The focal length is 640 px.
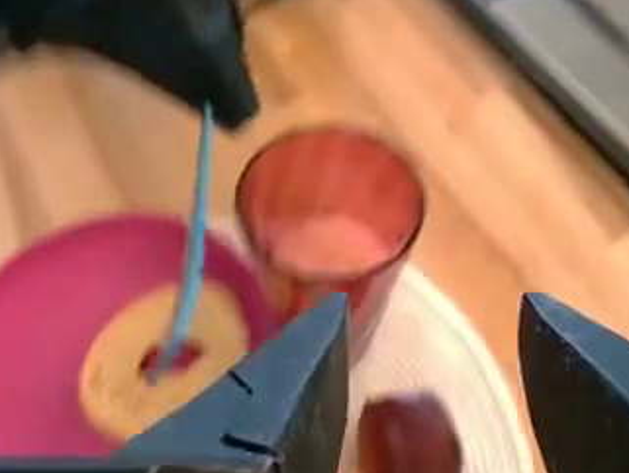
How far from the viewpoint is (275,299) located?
1.116ft

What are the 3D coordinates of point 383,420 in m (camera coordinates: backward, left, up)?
(-0.353, -0.038, -0.101)

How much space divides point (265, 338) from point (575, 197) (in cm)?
27.0

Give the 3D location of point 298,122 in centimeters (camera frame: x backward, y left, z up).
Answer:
(-53.9, 1.2, 9.5)

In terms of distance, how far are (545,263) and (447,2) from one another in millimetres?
300

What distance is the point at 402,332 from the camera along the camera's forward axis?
0.435 meters

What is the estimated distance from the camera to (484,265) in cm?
46.4

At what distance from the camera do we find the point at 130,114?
543mm

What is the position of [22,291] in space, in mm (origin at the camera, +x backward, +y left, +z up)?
(-440, 187, -35)

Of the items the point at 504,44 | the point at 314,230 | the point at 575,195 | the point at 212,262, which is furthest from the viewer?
the point at 504,44

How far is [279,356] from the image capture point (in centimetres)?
8.2

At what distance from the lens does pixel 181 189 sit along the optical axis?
504mm

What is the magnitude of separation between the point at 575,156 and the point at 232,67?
0.376 metres

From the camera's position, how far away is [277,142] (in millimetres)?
317

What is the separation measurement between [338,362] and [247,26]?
1.832ft

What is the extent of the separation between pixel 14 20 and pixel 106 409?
0.772 feet

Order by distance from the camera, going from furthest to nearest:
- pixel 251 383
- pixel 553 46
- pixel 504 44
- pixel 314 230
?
1. pixel 553 46
2. pixel 504 44
3. pixel 314 230
4. pixel 251 383

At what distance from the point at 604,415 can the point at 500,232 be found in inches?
16.53

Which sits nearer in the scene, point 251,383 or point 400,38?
point 251,383

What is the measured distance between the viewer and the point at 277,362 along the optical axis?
0.264ft

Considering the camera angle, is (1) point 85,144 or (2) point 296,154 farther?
(1) point 85,144

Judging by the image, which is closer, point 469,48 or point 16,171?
point 16,171

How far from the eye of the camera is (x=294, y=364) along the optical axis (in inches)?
3.13
